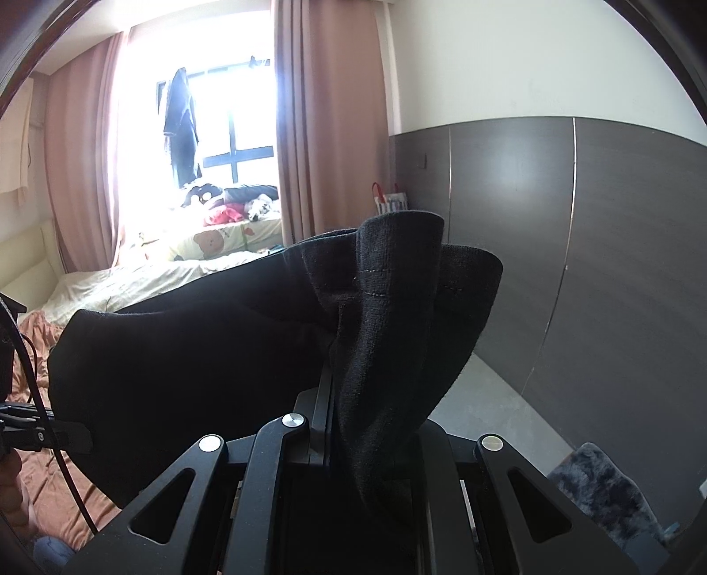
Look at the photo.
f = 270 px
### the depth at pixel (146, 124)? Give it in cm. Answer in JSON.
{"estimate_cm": 125}

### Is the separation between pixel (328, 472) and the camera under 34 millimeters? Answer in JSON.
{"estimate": false}

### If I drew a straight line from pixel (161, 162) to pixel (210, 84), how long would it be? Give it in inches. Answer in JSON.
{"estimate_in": 28}

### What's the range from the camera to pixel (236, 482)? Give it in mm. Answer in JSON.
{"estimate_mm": 67}

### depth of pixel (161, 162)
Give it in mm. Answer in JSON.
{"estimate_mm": 1546}

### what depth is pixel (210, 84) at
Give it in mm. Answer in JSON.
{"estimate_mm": 1486}

